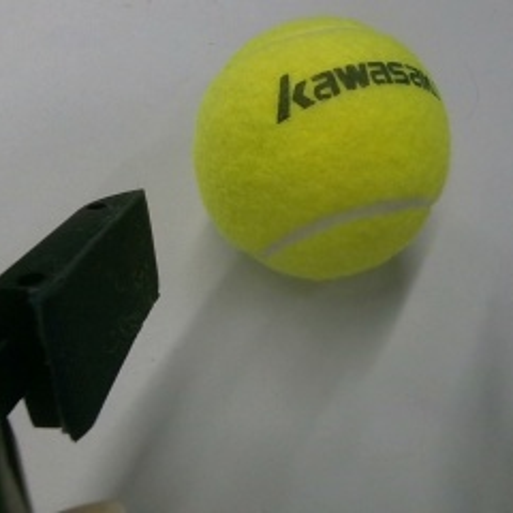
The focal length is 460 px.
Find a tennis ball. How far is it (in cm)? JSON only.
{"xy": [321, 146], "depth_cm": 9.6}
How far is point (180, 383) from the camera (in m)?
0.124
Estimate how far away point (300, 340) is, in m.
0.134
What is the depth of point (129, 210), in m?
0.088
